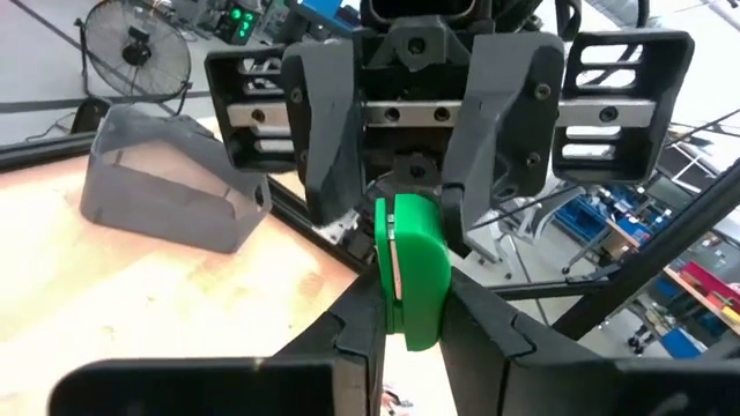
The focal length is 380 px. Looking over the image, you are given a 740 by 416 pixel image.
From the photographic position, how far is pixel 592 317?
0.59m

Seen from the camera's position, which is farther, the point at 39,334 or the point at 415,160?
the point at 39,334

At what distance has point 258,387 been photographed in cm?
3.5

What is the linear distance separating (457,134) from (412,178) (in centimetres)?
7.1

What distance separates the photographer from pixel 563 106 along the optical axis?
0.474ft

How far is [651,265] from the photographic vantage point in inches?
21.37

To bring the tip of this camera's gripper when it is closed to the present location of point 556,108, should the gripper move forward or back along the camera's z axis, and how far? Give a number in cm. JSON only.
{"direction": "forward", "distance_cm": 2.0}

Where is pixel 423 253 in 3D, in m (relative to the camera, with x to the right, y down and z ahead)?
(0.011, 0.009, 0.083)

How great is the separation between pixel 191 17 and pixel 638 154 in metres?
5.26

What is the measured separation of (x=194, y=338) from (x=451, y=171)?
361 millimetres

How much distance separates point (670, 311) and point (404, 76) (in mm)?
4863

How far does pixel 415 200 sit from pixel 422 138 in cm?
7.7

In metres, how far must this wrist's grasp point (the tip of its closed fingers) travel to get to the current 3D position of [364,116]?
0.07

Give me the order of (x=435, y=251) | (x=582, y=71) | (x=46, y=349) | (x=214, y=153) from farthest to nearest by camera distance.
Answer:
(x=214, y=153), (x=46, y=349), (x=582, y=71), (x=435, y=251)

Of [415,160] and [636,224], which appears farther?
[636,224]

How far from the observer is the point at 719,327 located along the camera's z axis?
3340 mm

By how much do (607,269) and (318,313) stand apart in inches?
17.44

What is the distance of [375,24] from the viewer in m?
0.16

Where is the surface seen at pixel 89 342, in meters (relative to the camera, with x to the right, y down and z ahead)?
(-0.234, 0.108, 0.305)

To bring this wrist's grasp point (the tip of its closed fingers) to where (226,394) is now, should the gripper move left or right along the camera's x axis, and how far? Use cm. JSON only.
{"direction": "left", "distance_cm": 2.4}

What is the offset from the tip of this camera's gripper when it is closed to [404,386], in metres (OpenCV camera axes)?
(0.030, 0.207, 0.374)

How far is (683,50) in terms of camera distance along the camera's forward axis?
129mm

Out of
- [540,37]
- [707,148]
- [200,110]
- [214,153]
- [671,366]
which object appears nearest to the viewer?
[671,366]

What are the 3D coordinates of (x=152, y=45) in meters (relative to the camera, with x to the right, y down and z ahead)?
(-1.300, -0.980, 2.181)

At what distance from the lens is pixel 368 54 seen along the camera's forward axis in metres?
0.16

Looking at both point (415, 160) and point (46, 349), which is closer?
point (415, 160)

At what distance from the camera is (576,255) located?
15.785ft
